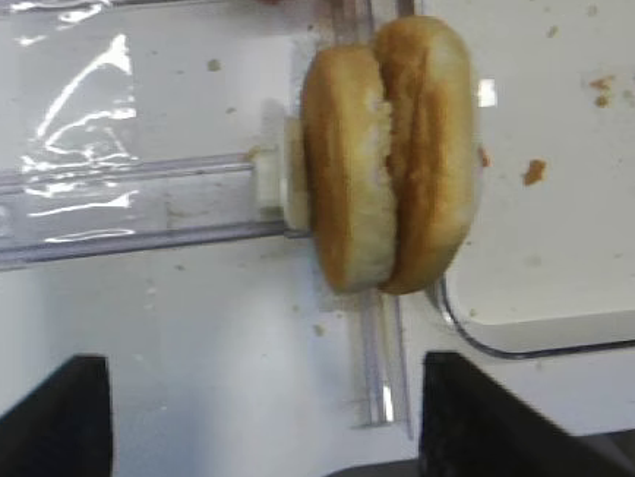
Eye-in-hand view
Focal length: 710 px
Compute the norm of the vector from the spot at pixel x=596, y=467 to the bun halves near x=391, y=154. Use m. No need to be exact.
0.15 m
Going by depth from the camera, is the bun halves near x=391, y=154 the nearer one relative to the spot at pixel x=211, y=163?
yep
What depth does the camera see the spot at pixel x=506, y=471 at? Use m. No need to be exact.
0.09 m
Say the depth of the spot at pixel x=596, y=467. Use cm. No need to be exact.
8 cm
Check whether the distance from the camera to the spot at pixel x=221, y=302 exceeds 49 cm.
nope
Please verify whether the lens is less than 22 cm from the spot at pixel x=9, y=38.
nope
